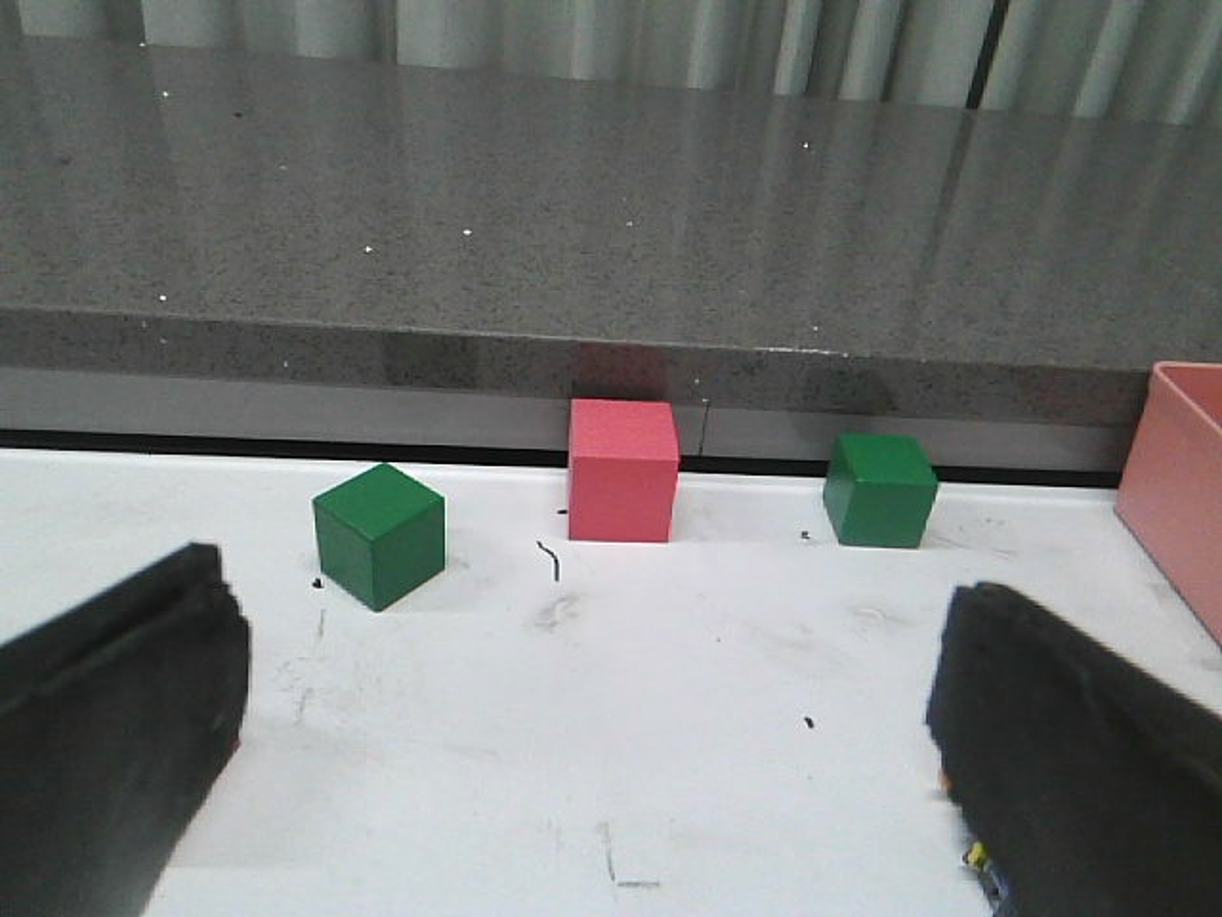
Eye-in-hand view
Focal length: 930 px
Which side of the green cube seen at (379, 524) do I nudge, right or left, so it ends up closer to the middle of the image?

left

Is the horizontal gap from the green cube seen at (379, 524) to the left edge bigger than half the image width?

no

Sliding the camera sideways to get the pink bin seen at (1169, 501) out of the shot quickest, which way should it move, left or right?

left

